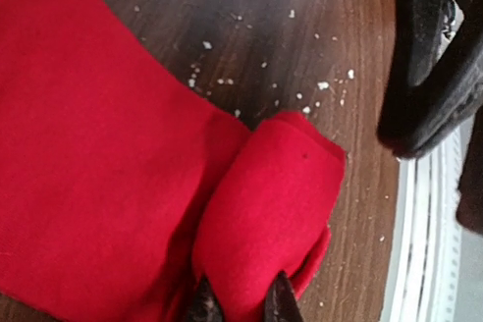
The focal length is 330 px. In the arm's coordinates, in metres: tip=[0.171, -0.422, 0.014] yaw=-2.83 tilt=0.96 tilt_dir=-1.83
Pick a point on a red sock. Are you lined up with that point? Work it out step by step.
Red sock: at (85, 187)
Going straight down, the gripper lands at: (242, 284)
Error right in the image: about -0.048 m
Error up in the image: about 0.026 m
Image right, in the arm's axes = (cos(yaw), sin(yaw)) = (cos(-2.83), sin(-2.83)) = (-0.952, -0.307)
Image up, in the arm's axes = (-sin(yaw), cos(yaw)) = (0.307, -0.952)
Move = error right * image right + error up * image up = -0.048 * (-0.952, -0.307) + 0.026 * (0.307, -0.952) = (0.054, -0.010) m
Target = tip + move = (0.171, -0.422) + (0.054, -0.010) = (0.225, -0.432) m
Distance to move = sqrt(0.054^2 + (-0.010)^2) = 0.055 m
Lined up (within 0.02 m)? 0.055 >= 0.02, so no
